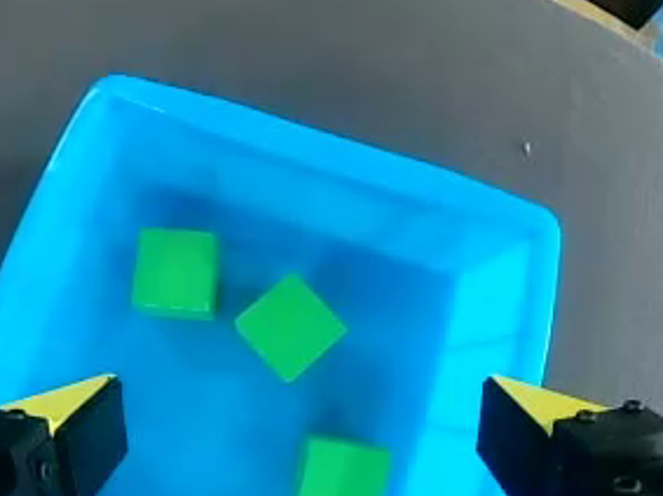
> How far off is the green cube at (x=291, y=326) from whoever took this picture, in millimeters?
168 mm
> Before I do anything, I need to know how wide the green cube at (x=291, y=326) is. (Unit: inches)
1.1 in
